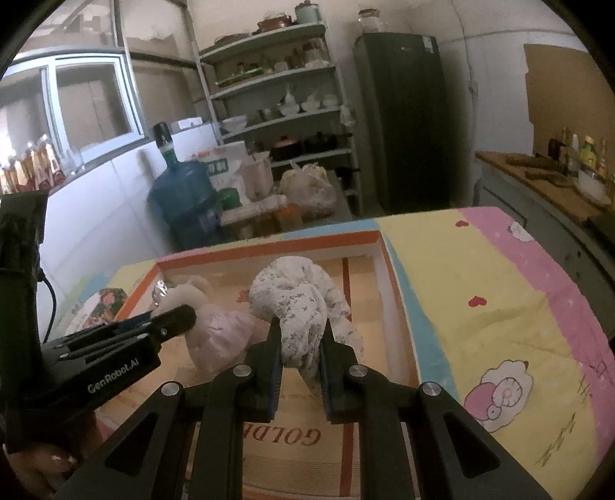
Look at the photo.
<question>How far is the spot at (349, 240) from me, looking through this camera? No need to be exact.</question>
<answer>Roughly 241 millimetres from the viewpoint.</answer>
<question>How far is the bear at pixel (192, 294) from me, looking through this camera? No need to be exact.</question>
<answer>Roughly 182 millimetres from the viewpoint.</answer>
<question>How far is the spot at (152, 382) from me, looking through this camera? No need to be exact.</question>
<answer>Roughly 168 millimetres from the viewpoint.</answer>
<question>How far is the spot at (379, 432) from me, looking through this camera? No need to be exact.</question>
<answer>Roughly 48 millimetres from the viewpoint.</answer>
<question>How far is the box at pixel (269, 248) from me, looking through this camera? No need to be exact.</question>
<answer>Roughly 258 millimetres from the viewpoint.</answer>
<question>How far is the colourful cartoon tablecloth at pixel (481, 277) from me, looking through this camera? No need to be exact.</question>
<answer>Roughly 185 millimetres from the viewpoint.</answer>
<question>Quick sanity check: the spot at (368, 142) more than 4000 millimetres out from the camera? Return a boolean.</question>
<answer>false</answer>
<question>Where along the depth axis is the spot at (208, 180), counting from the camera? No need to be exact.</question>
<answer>Roughly 887 millimetres.</answer>
